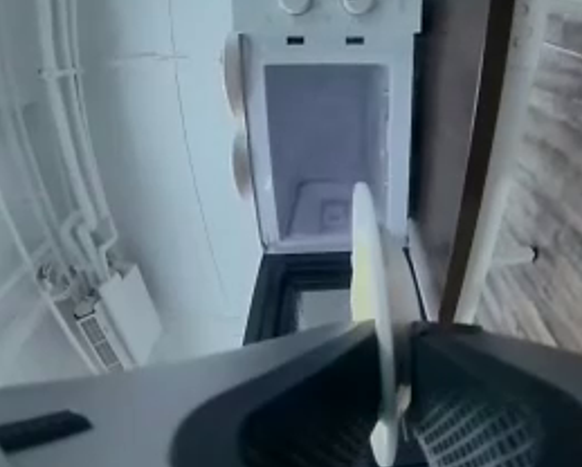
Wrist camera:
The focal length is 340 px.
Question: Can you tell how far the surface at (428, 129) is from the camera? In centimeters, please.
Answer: 40.6 centimeters

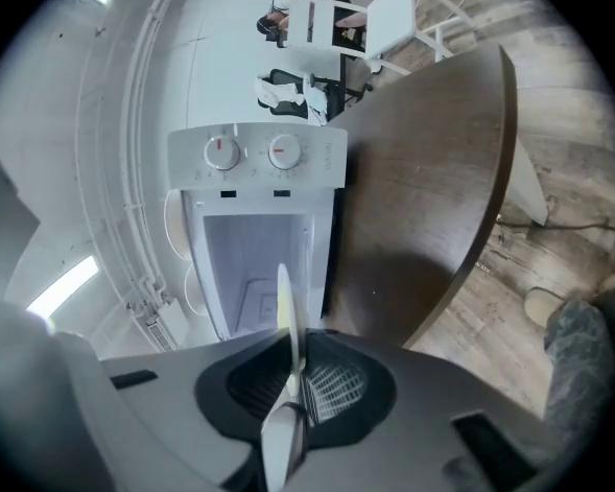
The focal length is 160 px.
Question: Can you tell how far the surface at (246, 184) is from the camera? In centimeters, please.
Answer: 18.5 centimeters

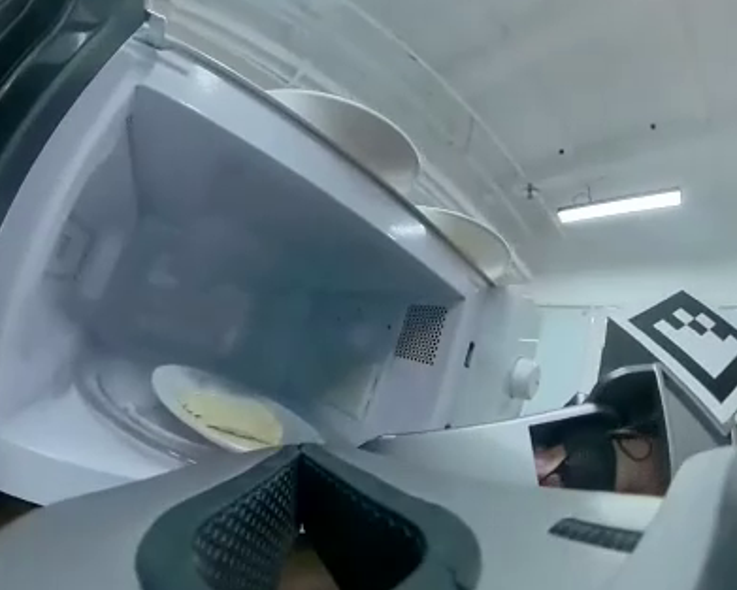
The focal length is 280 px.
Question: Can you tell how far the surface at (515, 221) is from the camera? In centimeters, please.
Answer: 380.4 centimeters

